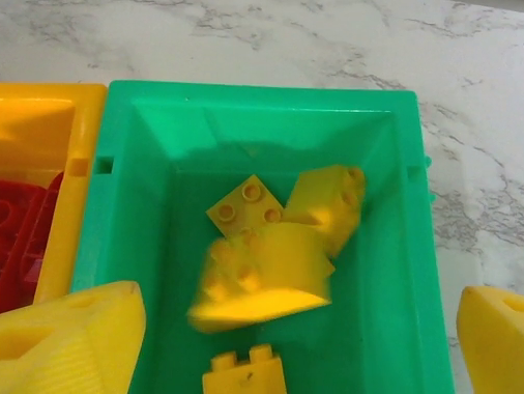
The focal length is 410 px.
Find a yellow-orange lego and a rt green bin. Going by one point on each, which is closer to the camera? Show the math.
Yellow-orange lego: at (250, 206), depth ≈ 20.6 cm
Rt green bin: at (178, 144), depth ≈ 18.5 cm
Comparison: 18.5 < 20.6
Closer: rt green bin
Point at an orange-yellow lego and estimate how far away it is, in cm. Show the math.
Pixel: (265, 274)
Opposite edges: (200, 287), (327, 259)
Apparent size = sqrt((327 - 200)^2 + (287 - 259)^2) = 130 px
Actual size ≈ 5.4 cm
Distance = focal length * actual size / apparent size = 410 * 5.4 / 130 = 17.0 cm
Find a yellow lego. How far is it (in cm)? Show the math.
Pixel: (259, 375)
Opposite edges: (211, 369), (282, 369)
Apparent size = 282 - 211 = 71 px
Actual size ≈ 2.8 cm
Distance = focal length * actual size / apparent size = 410 * 2.8 / 71 = 16.2 cm
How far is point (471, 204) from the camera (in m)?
0.227
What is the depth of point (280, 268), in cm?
15.7
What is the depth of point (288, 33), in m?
0.265
